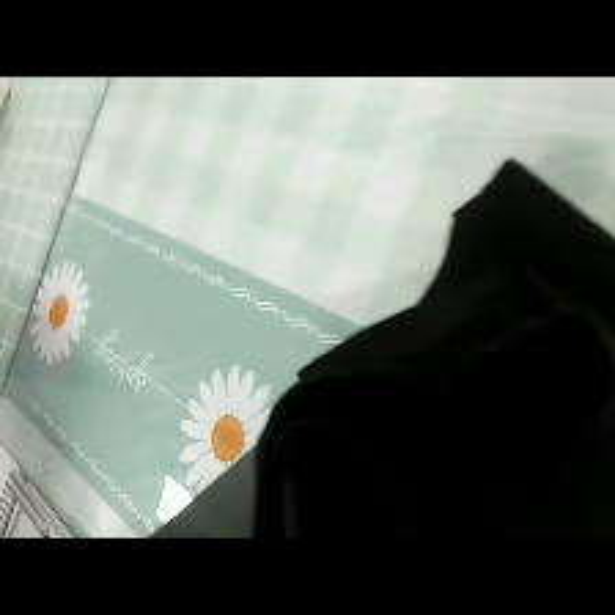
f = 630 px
> Is the spot at 347,100 further away from the camera than the spot at 446,215? True or false?
true
> depth of the spot at 404,223
Measure in cm.
43
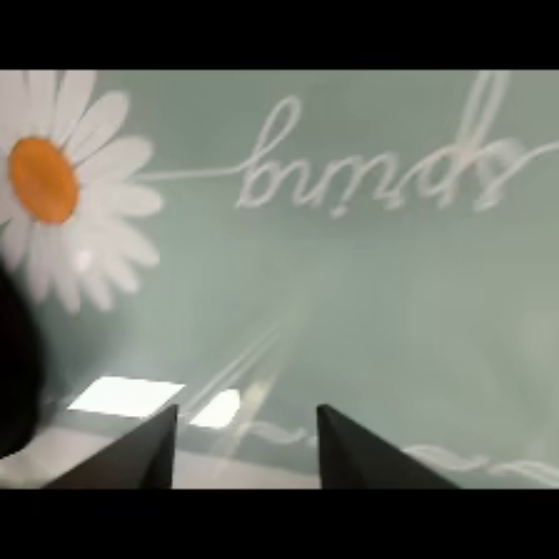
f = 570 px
> Is the spot at 38,472 further away from the camera than the spot at 425,270? True or false?
true
> depth of the spot at 300,388
Measure in cm.
25
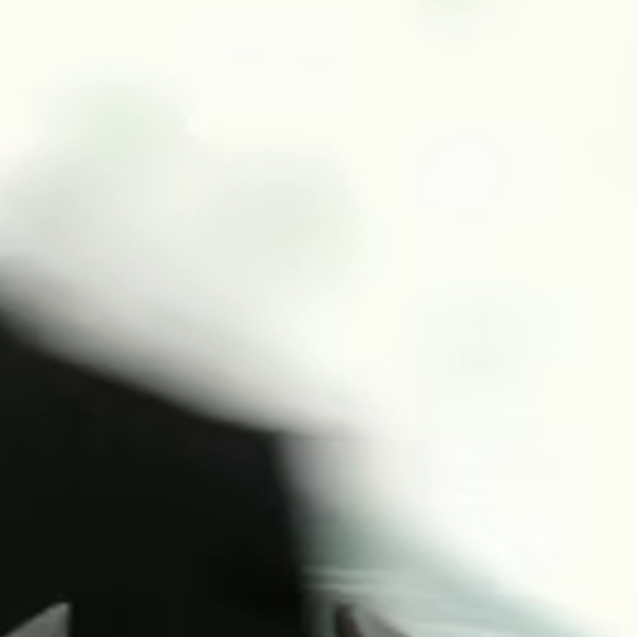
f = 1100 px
> depth of the spot at 390,586
Measure in cm.
35
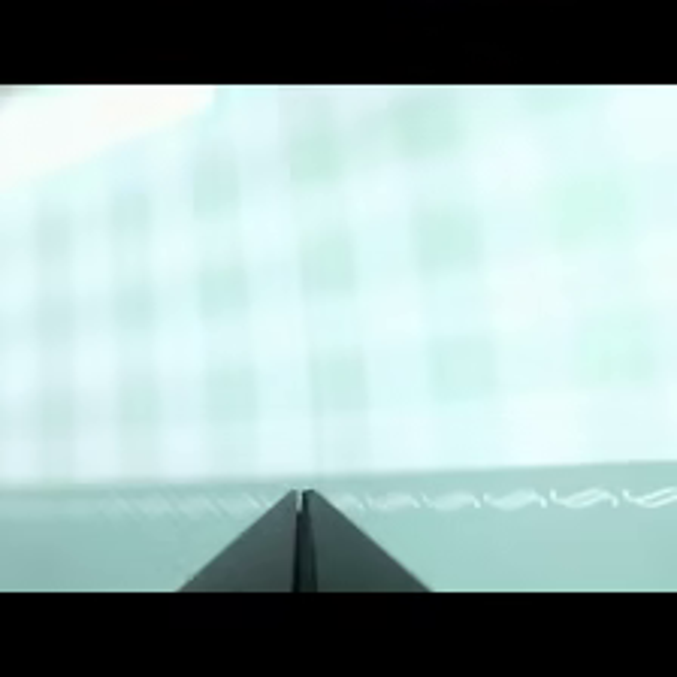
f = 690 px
> depth of the spot at 282,297
Measure in cm.
47
